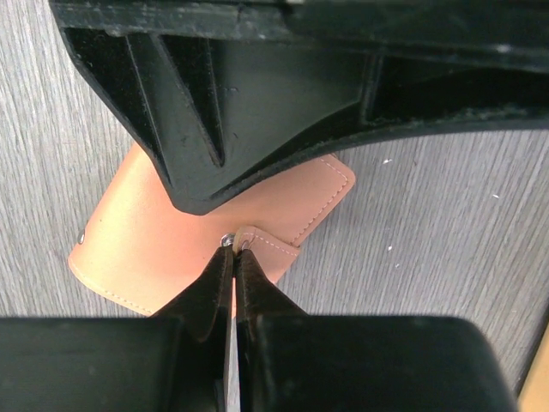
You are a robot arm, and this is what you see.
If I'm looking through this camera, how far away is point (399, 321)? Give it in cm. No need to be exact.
3 cm.

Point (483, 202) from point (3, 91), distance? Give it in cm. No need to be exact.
21 cm.

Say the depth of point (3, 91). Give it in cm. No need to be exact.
13 cm.

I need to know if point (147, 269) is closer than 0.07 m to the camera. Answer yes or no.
No.

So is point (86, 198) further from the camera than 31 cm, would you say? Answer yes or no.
No.

